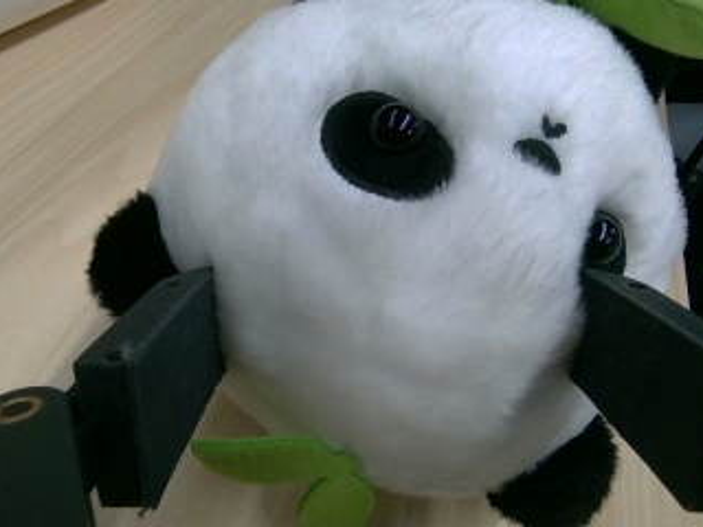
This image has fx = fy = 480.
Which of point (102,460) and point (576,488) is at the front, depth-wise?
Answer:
In the depth comparison of point (102,460) and point (576,488), the closer one is point (102,460).
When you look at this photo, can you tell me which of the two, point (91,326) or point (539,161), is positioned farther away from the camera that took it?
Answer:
Of point (91,326) and point (539,161), the one with the larger depth is point (91,326).
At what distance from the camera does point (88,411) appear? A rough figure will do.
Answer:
The distance between the lens and point (88,411) is 61 millimeters.
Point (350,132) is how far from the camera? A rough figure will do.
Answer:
The camera is separated from point (350,132) by 77 millimeters.
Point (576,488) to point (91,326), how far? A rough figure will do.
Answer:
The vector from point (576,488) to point (91,326) has a length of 146 millimeters.
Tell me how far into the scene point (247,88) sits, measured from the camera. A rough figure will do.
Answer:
From the viewpoint of this photo, point (247,88) is 80 millimeters away.
